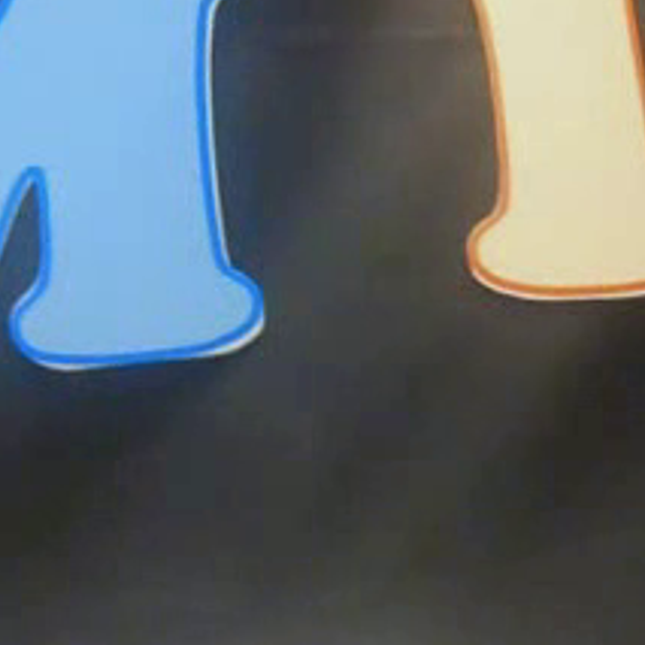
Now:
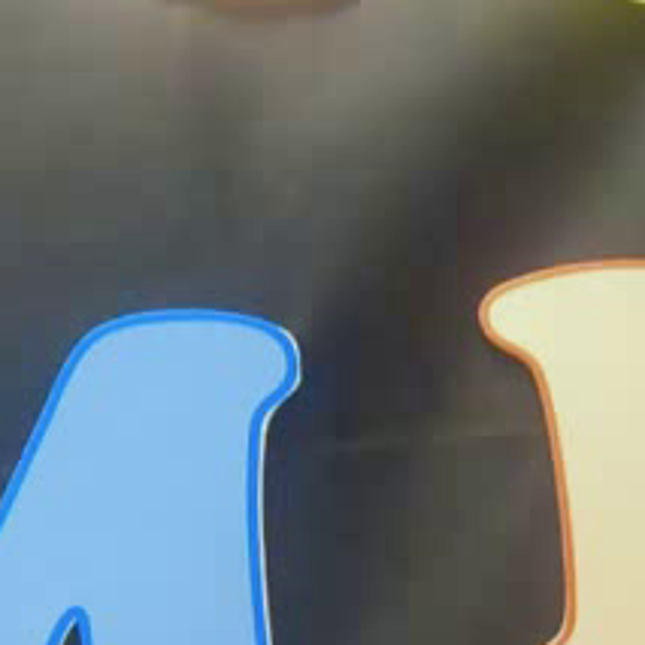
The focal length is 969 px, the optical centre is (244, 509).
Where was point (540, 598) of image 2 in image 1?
[474, 181]
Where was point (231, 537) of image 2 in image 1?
[180, 117]
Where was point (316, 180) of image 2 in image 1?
out of view
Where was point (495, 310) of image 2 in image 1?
out of view
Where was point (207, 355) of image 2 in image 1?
out of view
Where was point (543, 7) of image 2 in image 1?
out of view
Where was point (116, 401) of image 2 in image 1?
out of view
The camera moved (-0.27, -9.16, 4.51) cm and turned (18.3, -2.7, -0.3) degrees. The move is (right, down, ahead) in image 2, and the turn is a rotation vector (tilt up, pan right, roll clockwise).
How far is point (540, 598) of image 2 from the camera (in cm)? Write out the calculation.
Same point in image 1: (474, 181)
Lens distortion: too large to triangulate
Estimated depth ≈ 50.3 cm
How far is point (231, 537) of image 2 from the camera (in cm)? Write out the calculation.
Same point in image 1: (180, 117)
Lens distortion: too large to triangulate
Estimated depth ≈ 48.8 cm
